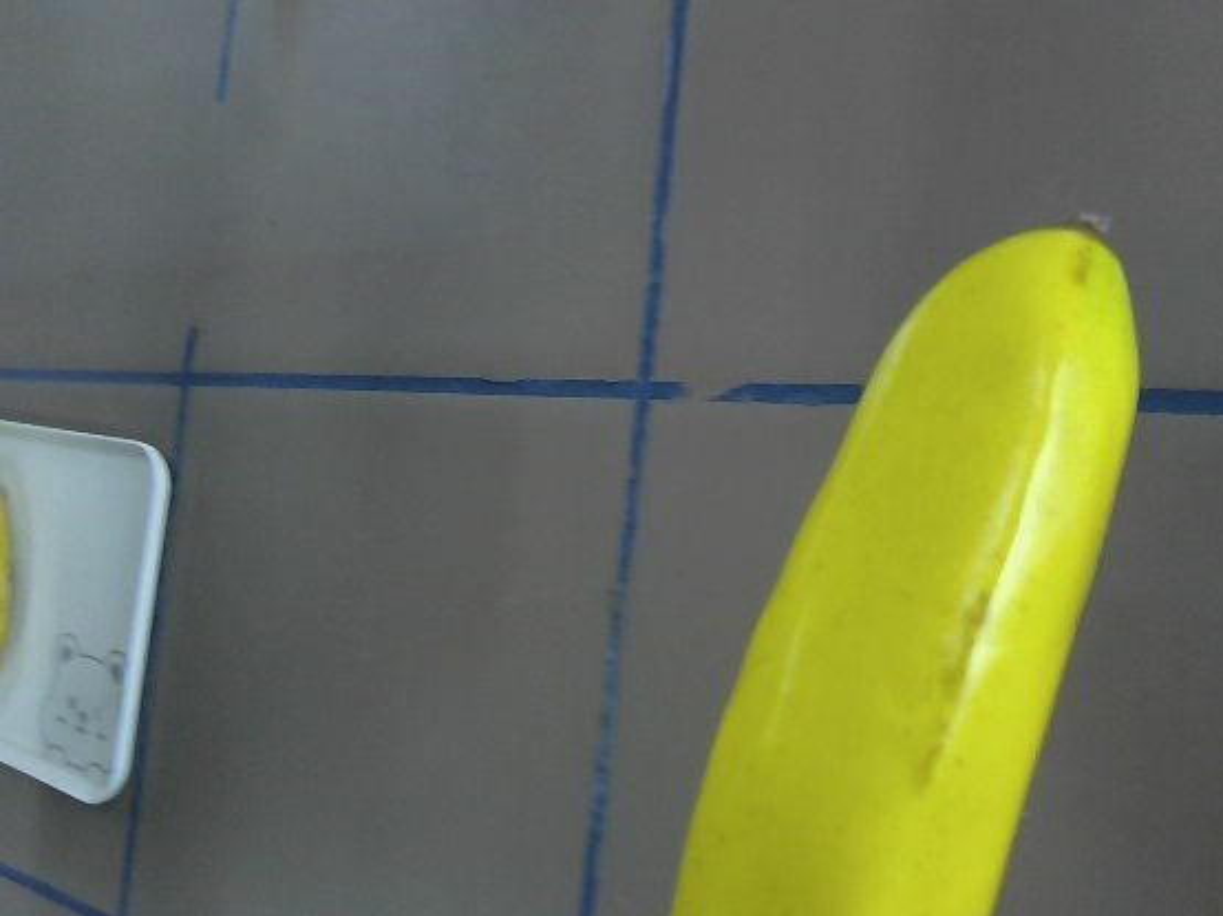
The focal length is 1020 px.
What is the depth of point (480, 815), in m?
0.58
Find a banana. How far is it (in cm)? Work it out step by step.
Location: (879, 738)
Opposite edges: (764, 610), (1055, 695)
Apparent size = √((1055 - 764)² + (695 - 610)²) = 303 px
Physical size ≈ 3.7 cm
Depth = focal length × physical size / apparent size = 1020 × 3.7 / 303 = 12.5 cm
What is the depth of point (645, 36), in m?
0.56
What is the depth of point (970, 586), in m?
0.12
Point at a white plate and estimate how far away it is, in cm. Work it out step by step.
Location: (84, 495)
Opposite edges: (84, 433), (84, 800)
Apparent size = 800 - 433 = 367 px
Physical size ≈ 28.0 cm
Depth = focal length × physical size / apparent size = 1020 × 28.0 / 367 = 77.8 cm
